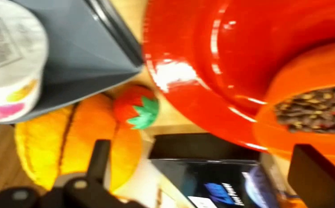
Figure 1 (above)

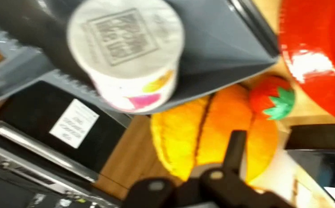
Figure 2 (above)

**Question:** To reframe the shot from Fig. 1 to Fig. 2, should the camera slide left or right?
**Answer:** left

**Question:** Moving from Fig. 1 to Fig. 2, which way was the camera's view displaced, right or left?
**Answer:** left

